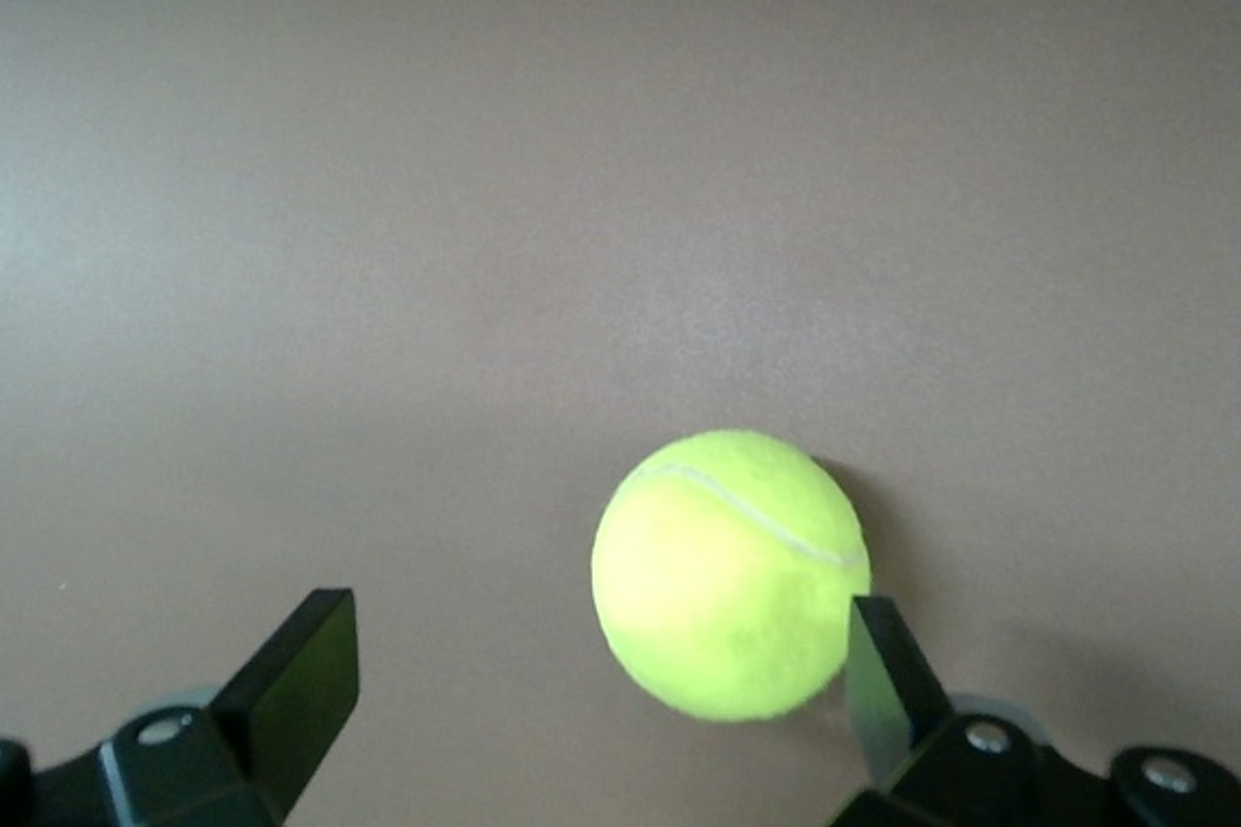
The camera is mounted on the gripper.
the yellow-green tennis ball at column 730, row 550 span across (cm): 6.4
